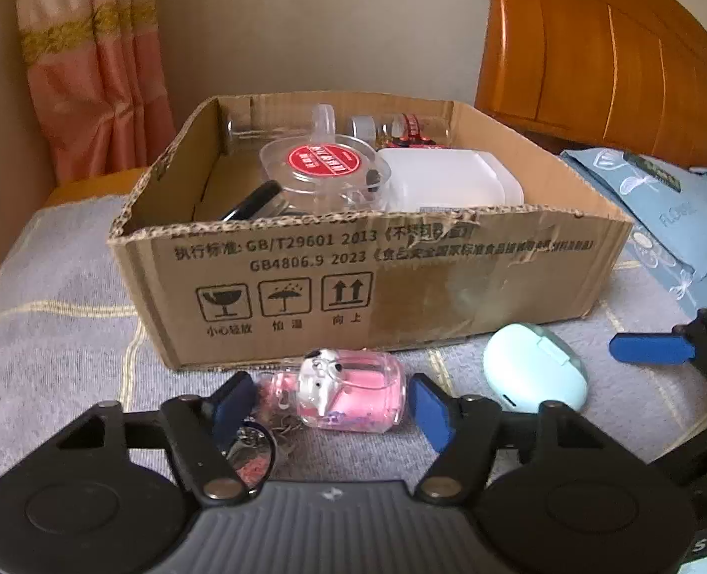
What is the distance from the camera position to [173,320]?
13.7 cm

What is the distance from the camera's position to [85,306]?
0.587 feet

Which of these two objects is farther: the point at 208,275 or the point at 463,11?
the point at 463,11

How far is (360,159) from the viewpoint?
217 mm

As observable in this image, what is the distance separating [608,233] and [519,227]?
0.215ft

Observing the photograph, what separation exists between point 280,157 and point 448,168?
10.3 cm

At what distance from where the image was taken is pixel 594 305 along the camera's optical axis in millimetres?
225

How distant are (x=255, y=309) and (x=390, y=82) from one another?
2.756ft

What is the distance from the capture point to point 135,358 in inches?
6.35

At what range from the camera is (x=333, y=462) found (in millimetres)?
137

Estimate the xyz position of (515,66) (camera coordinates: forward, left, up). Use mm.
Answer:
(630, -350, 464)

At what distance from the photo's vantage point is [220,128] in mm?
310

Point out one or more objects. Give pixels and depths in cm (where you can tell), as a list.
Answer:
- pink see-through case (354, 391)
- red label (324, 169): 20.4 cm
- key ring (252, 442)
- round mint-green case (533, 373): 15.3 cm
- grey checked blanket (48, 305): 17.3 cm
- cardboard box (376, 276): 14.5 cm

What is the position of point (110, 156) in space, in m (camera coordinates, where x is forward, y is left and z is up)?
(0.485, 0.392, 0.217)

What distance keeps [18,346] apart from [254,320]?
15.5 cm

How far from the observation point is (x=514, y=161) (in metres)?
0.268

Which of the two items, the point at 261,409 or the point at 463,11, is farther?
the point at 463,11

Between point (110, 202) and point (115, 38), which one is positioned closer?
point (110, 202)
